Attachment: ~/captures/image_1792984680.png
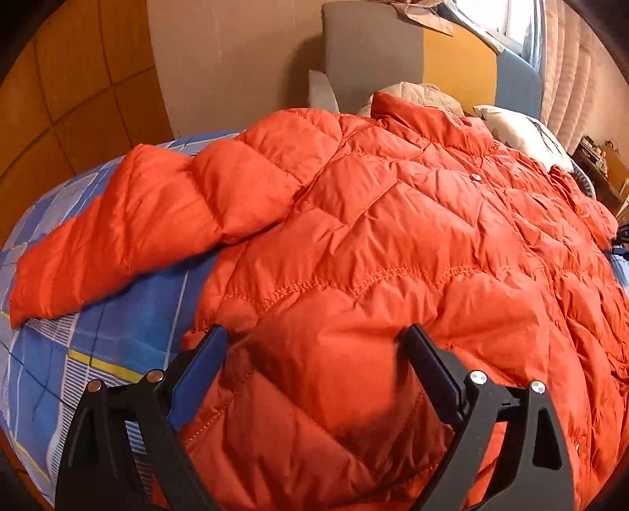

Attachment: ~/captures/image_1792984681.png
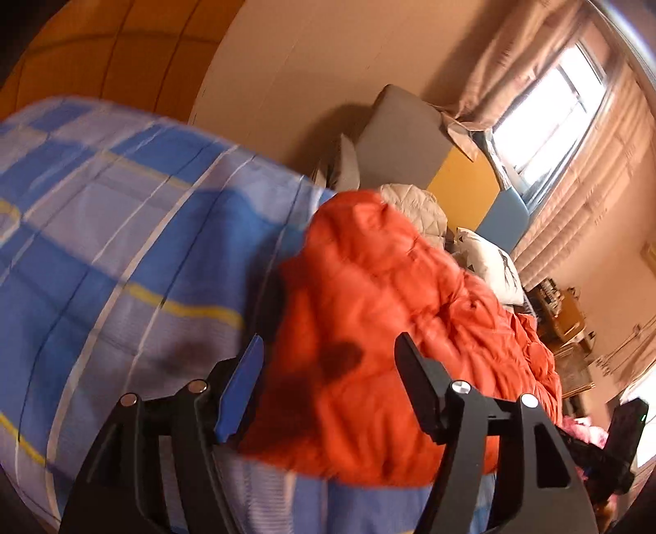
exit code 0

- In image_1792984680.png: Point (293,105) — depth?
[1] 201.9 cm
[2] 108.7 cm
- [2]
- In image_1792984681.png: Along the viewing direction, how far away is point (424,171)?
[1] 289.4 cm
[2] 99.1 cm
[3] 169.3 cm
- [2]
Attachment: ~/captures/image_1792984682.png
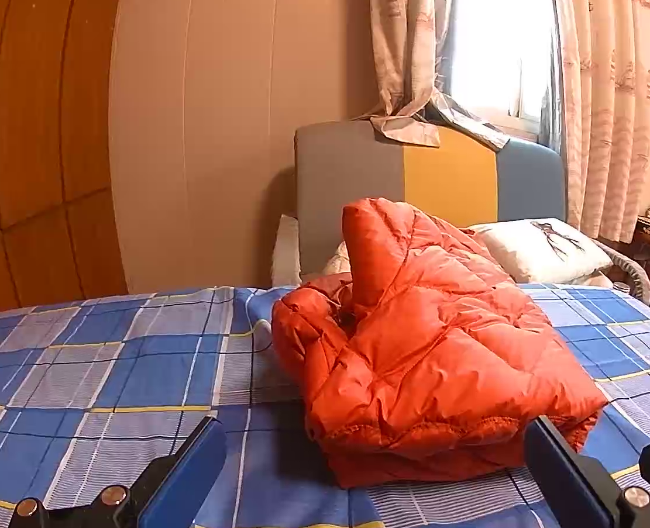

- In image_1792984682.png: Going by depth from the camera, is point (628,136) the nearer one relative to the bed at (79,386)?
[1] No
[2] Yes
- [1]
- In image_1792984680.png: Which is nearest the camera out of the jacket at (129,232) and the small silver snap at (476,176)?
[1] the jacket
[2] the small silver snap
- [1]
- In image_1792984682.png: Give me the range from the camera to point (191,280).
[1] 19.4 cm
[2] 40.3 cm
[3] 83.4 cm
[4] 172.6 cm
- [4]
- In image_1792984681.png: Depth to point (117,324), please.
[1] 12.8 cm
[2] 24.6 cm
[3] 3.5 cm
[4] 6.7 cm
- [1]
